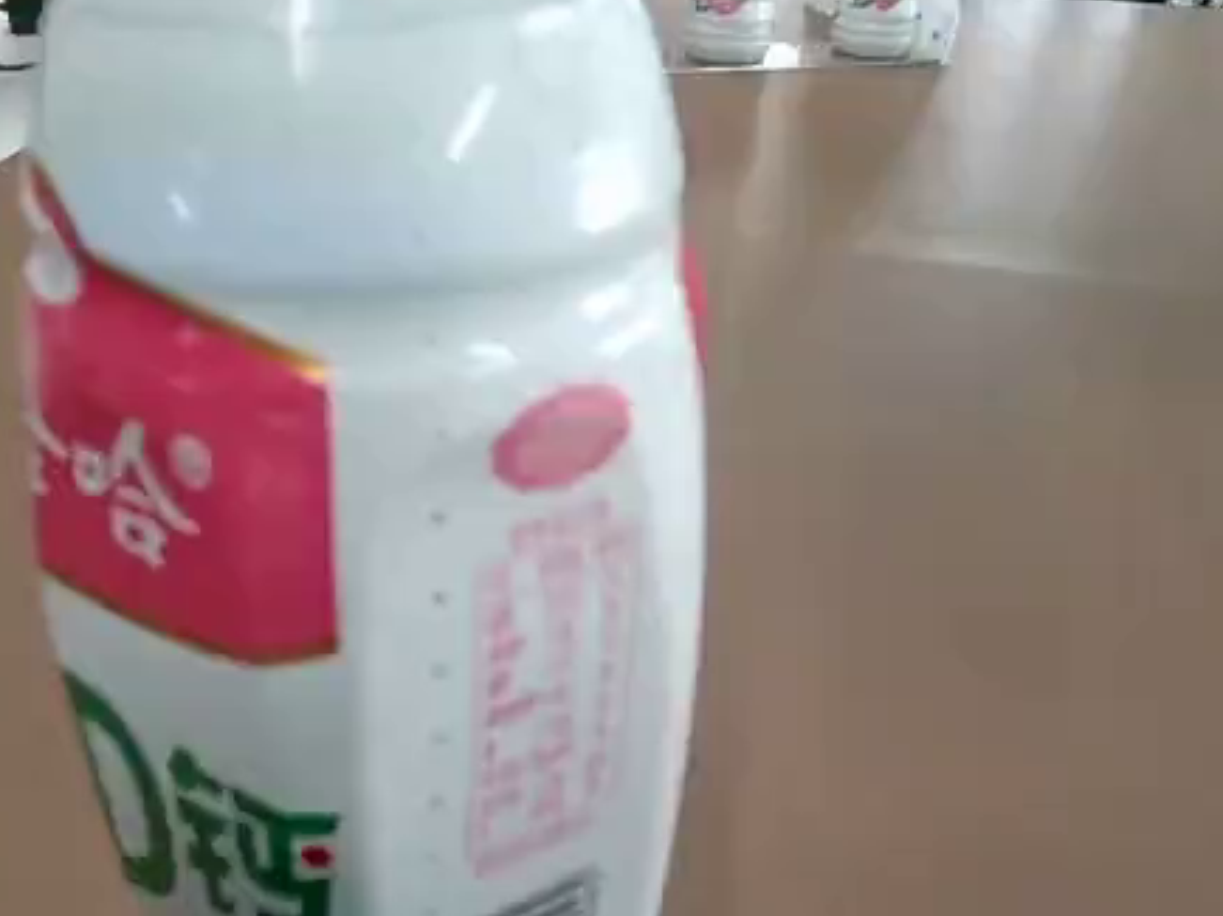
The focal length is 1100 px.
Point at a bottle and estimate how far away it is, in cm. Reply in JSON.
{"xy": [364, 390], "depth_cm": 6.6}
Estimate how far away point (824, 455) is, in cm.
36.2
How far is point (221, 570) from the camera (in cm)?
7.2
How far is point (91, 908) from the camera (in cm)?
21.9
